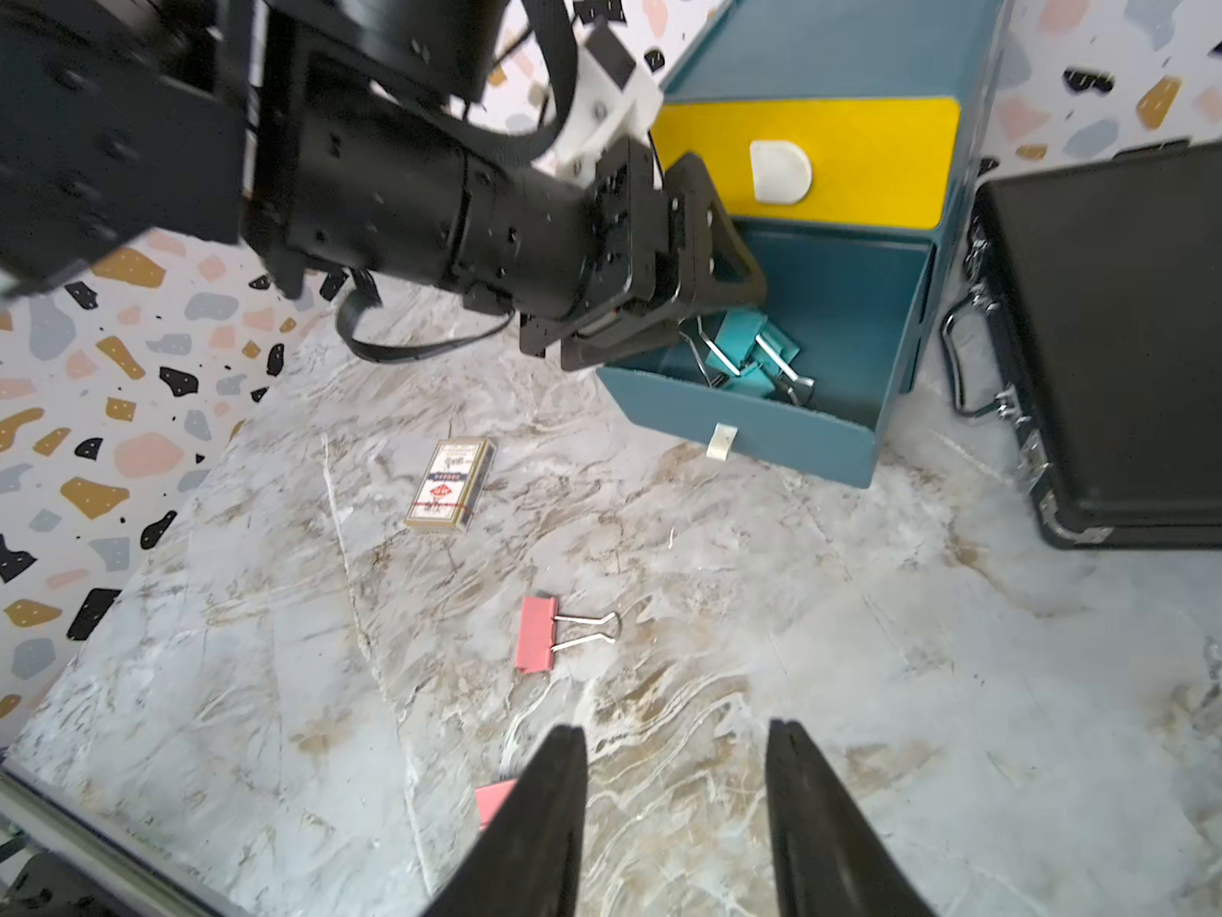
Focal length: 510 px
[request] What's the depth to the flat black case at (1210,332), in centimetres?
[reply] Maybe 31.7 centimetres.
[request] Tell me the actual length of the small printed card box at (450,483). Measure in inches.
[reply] My estimate is 3.6 inches.
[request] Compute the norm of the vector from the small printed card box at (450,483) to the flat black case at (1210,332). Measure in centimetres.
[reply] Looks like 58.1 centimetres.
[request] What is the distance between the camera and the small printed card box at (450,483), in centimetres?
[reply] I'd say 48.6 centimetres.
